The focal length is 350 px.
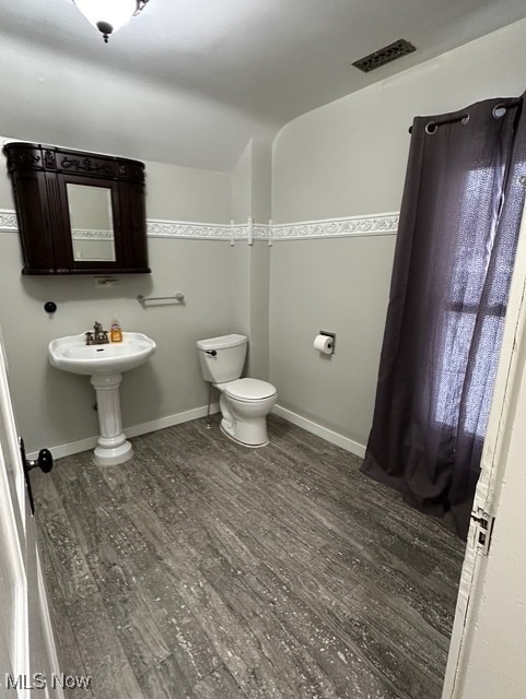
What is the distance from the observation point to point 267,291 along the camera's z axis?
2957 millimetres

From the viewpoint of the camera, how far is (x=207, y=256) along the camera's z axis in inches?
111

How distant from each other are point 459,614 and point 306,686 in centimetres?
88

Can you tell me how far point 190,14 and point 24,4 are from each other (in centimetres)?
65

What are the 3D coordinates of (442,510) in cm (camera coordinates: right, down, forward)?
(97, 87, 192)

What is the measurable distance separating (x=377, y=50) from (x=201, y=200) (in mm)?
1457

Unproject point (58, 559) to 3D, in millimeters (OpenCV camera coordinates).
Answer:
(-944, 971, 1636)

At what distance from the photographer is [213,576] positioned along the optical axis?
1569mm

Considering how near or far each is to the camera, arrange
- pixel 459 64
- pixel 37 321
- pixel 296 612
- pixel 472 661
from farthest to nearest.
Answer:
pixel 37 321, pixel 459 64, pixel 296 612, pixel 472 661

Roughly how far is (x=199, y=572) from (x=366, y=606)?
72 cm

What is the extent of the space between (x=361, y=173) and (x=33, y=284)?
211 centimetres

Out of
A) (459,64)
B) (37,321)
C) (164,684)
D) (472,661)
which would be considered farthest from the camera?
(37,321)

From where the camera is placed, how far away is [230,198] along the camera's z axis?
9.36 feet

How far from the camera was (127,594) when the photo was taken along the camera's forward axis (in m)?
1.48

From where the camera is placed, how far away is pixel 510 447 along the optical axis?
49cm

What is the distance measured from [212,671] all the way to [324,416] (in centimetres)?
174

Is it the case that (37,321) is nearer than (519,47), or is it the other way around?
(519,47)

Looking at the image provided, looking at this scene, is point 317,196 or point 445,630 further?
point 317,196

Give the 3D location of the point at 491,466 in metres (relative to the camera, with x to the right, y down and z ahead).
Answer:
(0.34, 0.17, 0.52)

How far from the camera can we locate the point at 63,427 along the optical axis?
2.43m

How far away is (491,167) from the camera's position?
1.55 metres

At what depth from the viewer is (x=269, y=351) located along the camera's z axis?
311 cm

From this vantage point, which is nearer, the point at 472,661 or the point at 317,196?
the point at 472,661
